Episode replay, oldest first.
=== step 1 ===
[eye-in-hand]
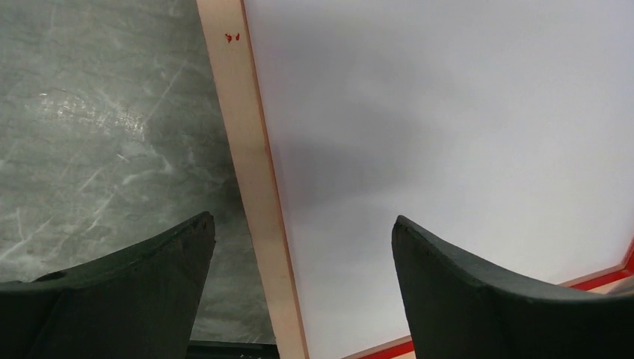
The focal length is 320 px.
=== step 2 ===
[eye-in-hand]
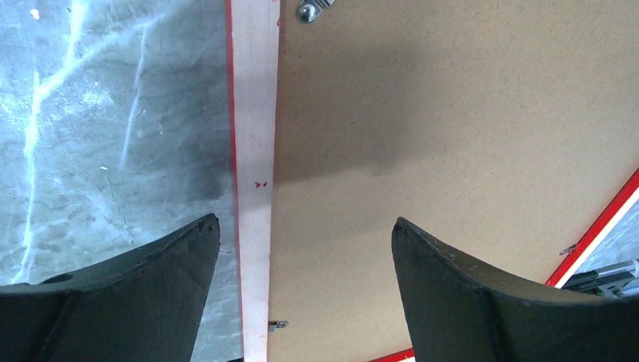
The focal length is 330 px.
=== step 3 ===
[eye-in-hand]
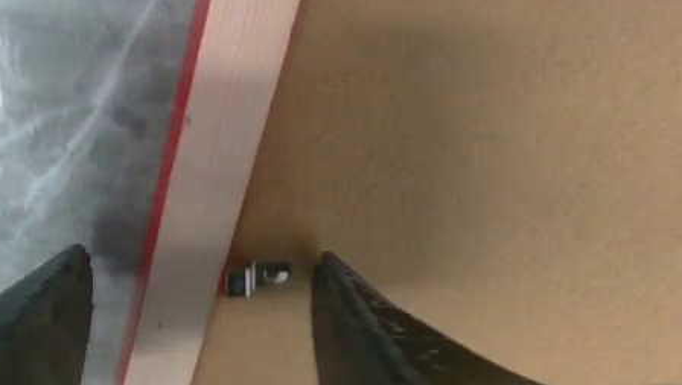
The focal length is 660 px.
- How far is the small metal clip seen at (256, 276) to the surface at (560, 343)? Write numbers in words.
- three inches
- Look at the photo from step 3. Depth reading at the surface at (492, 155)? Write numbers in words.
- six inches
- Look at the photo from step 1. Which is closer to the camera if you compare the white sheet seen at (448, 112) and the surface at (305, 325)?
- the white sheet seen at (448, 112)
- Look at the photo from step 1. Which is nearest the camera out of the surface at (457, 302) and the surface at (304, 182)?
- the surface at (457, 302)
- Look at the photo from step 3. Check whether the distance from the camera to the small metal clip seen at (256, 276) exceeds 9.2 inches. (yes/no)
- no
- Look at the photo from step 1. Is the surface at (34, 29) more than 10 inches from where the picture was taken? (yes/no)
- no
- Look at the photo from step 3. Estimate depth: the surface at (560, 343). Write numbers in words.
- seven inches
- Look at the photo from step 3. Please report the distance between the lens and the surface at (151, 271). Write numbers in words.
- six inches
